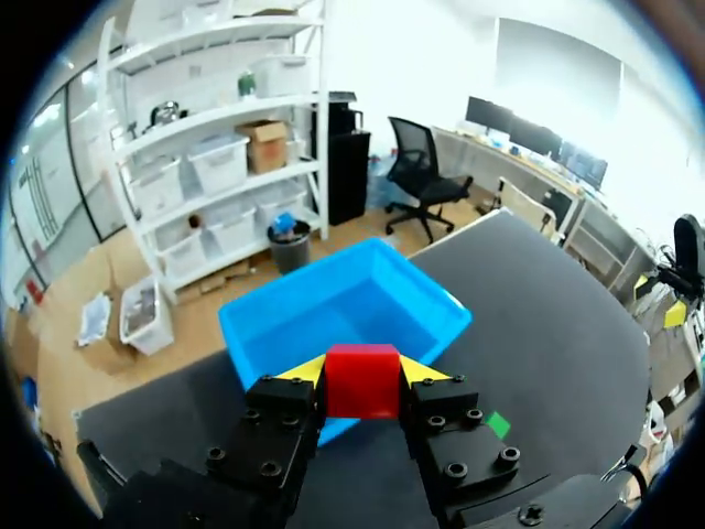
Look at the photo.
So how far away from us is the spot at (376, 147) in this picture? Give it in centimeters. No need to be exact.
194 cm
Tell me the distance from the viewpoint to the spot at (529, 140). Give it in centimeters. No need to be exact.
186 cm
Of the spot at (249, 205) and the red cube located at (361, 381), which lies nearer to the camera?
the red cube located at (361, 381)
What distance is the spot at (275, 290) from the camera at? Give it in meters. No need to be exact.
0.25 m
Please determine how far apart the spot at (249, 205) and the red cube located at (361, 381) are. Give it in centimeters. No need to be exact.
135 cm
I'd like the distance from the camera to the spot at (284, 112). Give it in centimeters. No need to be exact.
128 cm
